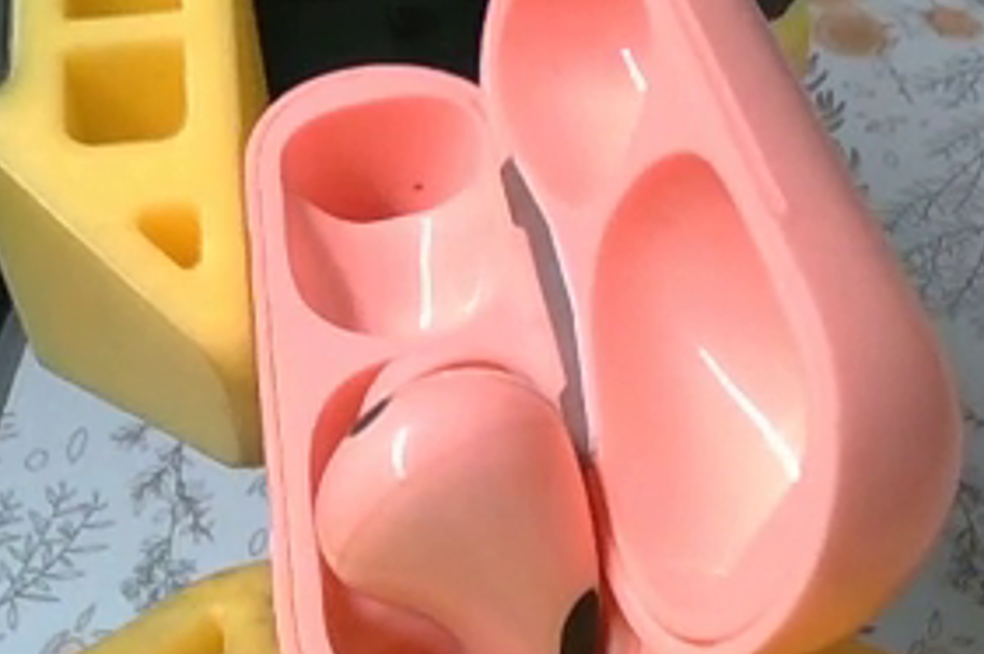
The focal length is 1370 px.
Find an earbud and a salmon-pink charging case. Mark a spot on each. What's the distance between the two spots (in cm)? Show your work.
Earbud: at (453, 498), depth ~ 7.1 cm
Salmon-pink charging case: at (751, 351), depth ~ 7.5 cm
Difference across the image ~ 1.8 cm
Depth difference = 7.5 - 7.1 = 0.4 cm
Distance = sqrt(difference across the image**2 + depth difference**2) = sqrt(1.8**2 + 0.4**2) = 1.8 cm
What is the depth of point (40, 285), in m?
0.118
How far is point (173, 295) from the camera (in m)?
0.107
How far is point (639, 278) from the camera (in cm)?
8.3
